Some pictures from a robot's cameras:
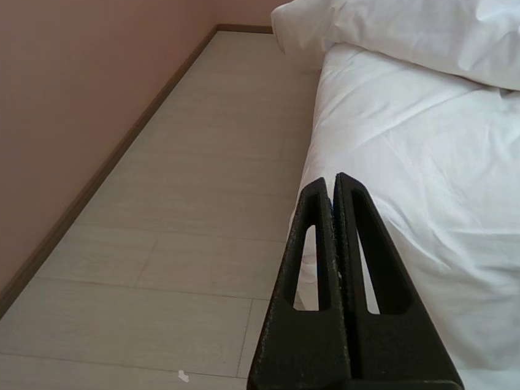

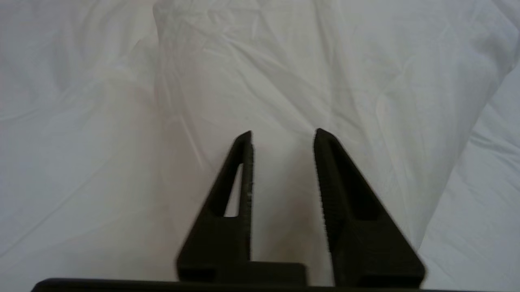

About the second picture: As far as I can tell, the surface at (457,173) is 29.7 centimetres from the camera.
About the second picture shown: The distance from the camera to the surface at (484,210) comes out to 27.6 centimetres.
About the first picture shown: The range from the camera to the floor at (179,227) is 113.8 centimetres.
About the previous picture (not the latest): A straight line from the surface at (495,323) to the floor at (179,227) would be 88.0 centimetres long.
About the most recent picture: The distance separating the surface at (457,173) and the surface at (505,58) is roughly 12.4 centimetres.
